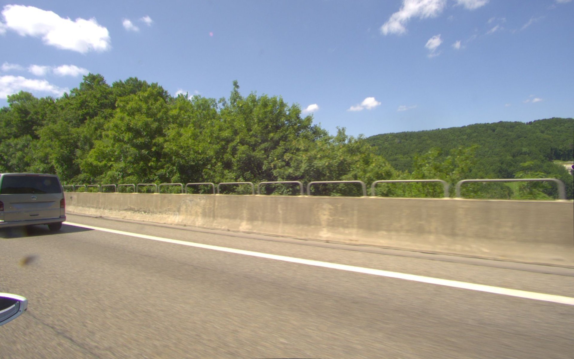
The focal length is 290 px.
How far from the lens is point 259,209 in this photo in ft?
30.6

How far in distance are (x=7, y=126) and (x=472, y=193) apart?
258 ft

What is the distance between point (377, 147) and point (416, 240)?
17945 mm

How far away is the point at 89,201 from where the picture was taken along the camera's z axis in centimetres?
1661

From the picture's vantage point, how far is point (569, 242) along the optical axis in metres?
5.35

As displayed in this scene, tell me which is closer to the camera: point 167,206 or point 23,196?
point 23,196

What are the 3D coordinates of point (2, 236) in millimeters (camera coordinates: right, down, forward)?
(-8551, 1495, 8799)

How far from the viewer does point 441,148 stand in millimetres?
17529

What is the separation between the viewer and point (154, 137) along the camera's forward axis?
22.0 m

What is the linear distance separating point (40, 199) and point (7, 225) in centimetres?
103

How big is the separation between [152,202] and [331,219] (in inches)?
335

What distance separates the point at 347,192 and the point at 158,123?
629 inches

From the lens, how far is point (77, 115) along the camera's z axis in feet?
152

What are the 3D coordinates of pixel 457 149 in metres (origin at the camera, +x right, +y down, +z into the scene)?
(10.59, -2.15, 18.24)

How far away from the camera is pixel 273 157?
55.0 ft

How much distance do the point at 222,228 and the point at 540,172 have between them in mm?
22260

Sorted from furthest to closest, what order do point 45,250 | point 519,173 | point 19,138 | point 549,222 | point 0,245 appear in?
point 19,138
point 519,173
point 0,245
point 45,250
point 549,222

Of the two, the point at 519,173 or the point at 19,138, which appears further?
the point at 19,138

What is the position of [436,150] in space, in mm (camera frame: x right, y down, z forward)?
(8981, -1974, 17668)

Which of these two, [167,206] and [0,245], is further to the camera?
[167,206]

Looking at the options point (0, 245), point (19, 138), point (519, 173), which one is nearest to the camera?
point (0, 245)

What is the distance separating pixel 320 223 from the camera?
810 cm

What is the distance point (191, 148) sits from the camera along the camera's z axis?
69.9ft
